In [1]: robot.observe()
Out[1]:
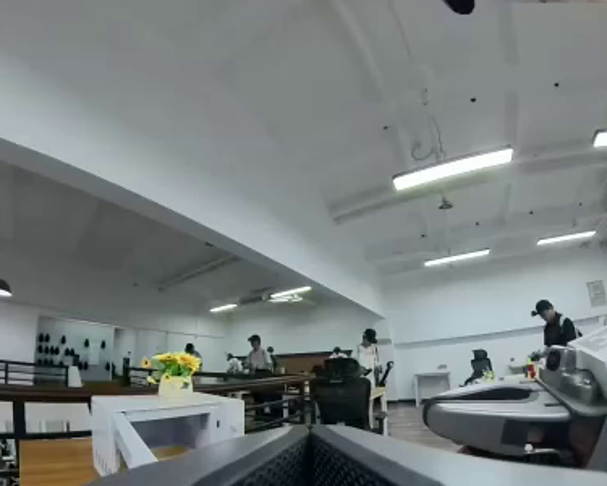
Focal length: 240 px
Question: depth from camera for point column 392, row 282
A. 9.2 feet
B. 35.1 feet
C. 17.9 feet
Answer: C.

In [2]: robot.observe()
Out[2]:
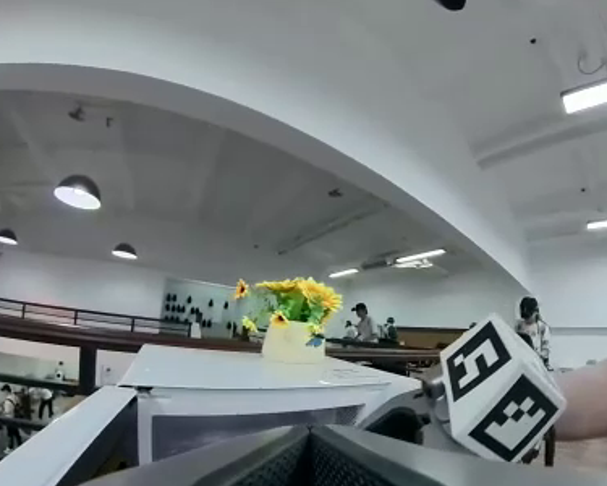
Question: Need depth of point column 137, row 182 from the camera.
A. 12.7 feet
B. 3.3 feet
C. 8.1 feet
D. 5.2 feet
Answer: A.

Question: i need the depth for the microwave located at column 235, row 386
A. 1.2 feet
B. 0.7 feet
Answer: B.

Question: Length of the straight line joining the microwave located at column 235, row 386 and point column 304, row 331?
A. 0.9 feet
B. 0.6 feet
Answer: B.

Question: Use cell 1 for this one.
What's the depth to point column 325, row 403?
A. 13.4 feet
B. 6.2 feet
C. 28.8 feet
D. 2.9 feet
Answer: B.

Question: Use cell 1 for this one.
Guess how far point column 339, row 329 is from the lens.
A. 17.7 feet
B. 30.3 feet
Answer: A.

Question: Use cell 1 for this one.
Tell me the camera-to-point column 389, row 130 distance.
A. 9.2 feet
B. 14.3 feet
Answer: A.

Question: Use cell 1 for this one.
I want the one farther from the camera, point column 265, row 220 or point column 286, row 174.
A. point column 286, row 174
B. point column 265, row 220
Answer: A.

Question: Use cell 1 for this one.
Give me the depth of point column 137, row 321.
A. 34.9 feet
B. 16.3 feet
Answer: B.

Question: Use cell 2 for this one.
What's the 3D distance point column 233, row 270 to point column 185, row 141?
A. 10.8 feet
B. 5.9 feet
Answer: A.

